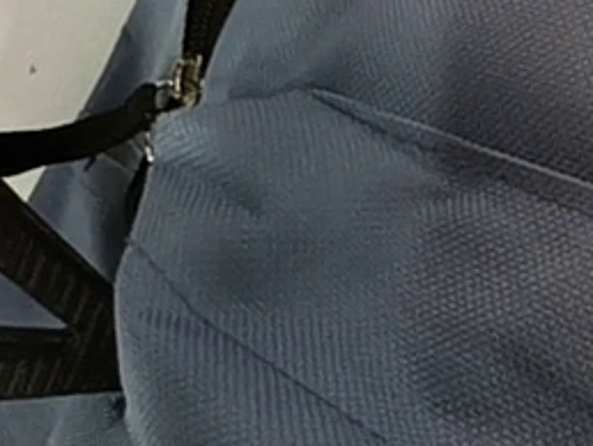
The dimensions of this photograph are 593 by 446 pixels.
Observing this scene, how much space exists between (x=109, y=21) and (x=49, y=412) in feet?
0.460

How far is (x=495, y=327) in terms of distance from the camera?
0.336 ft

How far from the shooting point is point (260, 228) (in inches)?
4.80

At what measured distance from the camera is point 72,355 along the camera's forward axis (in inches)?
5.84

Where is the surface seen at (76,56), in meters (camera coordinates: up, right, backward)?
(0.058, -0.076, -0.263)

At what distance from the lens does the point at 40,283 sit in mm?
141

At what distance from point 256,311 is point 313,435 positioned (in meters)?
0.025

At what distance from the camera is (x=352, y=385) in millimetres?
99

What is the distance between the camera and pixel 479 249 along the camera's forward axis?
108mm

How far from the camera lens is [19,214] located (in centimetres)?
13.5

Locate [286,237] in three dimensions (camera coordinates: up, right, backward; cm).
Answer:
(-0.2, -0.2, -11.9)

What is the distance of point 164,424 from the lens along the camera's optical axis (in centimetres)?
9.9

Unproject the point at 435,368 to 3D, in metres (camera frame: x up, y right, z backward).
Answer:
(-0.019, 0.018, -0.101)

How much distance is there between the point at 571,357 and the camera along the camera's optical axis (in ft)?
0.325
